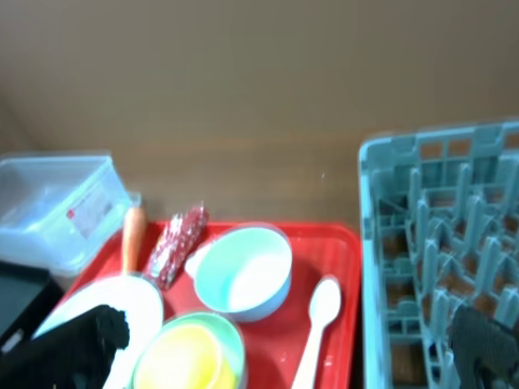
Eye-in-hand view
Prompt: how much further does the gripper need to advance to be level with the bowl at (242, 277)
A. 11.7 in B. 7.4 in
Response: A.

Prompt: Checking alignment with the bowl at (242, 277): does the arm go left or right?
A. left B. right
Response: A.

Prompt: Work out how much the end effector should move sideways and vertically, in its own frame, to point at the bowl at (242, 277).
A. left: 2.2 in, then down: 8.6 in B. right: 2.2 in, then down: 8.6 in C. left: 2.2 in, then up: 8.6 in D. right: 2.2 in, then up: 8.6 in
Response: A.

